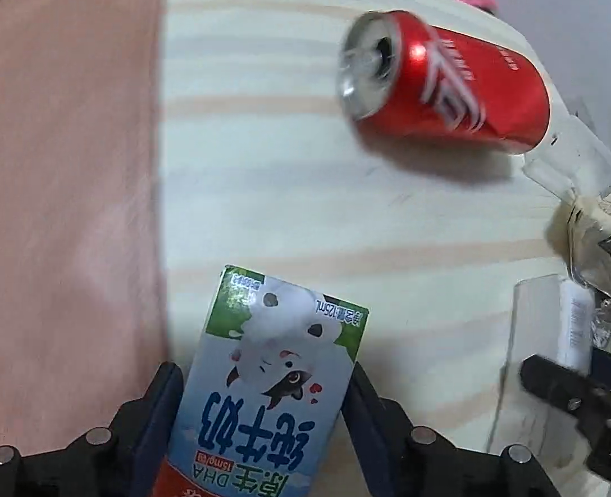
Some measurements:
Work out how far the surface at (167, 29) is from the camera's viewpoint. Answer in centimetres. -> It's about 15.8 cm away.
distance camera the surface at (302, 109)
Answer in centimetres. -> 16.6 cm, roughly.
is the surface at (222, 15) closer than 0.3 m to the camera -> Yes.
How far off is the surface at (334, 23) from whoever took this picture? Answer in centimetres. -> 19.2 cm, roughly.
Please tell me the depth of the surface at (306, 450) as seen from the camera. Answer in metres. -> Close to 0.087 m.
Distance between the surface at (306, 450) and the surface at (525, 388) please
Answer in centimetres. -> About 14.4 cm, straight-line.
